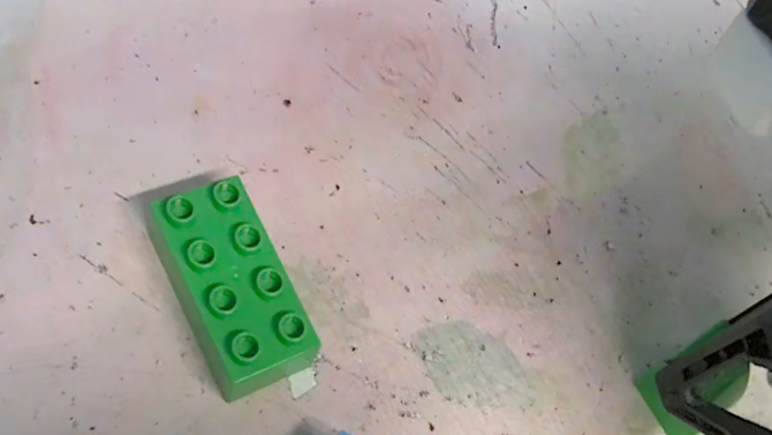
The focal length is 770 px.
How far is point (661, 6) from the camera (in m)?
0.395
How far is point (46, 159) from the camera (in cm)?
26.2
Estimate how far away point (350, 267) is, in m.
0.286
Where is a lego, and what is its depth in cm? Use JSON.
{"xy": [224, 271], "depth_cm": 24.8}
